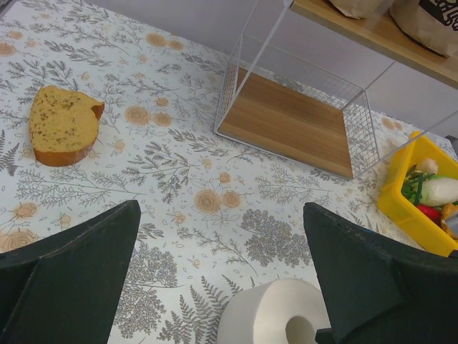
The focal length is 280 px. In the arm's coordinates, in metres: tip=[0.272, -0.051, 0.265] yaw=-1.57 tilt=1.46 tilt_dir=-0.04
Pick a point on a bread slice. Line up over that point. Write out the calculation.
Bread slice: pixel (64, 116)
Going straight down, the gripper lands at: (145, 290)
Offset right in the picture: about -0.147 m
Offset up in the picture: about 0.207 m
Picture right, in the arm's axes = (cos(yaw), sin(yaw)) = (cos(-1.57), sin(-1.57)) = (0.001, -1.000)
Picture up, in the arm's axes = (-sin(yaw), cos(yaw)) = (1.000, 0.001)
Move = offset right * picture right + offset up * picture up = -0.147 * (0.001, -1.000) + 0.207 * (1.000, 0.001) = (0.207, 0.147) m
New position = tip + move = (0.272, -0.051) + (0.207, 0.147) = (0.479, 0.096) m
Distance to move = sqrt(0.207^2 + 0.147^2) = 0.254 m
Lined up already (within 0.02 m)? 0.254 >= 0.02, so no
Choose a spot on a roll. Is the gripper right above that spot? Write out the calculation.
Roll: pixel (282, 311)
Going straight down, the gripper lands at: (145, 290)
Offset right in the picture: about 0.126 m
Offset up in the picture: about -0.027 m
Picture right, in the arm's axes = (cos(yaw), sin(yaw)) = (cos(-1.57), sin(-1.57)) = (0.001, -1.000)
Picture up, in the arm's axes = (-sin(yaw), cos(yaw)) = (1.000, 0.001)
Move = offset right * picture right + offset up * picture up = 0.126 * (0.001, -1.000) + (-0.027) * (1.000, 0.001) = (-0.027, -0.126) m
New position = tip + move = (0.272, -0.051) + (-0.027, -0.126) = (0.245, -0.177) m
Distance to move = sqrt((-0.027)^2 + (-0.126)^2) = 0.129 m
Lined up (within 0.02 m)? 0.129 >= 0.02, so no
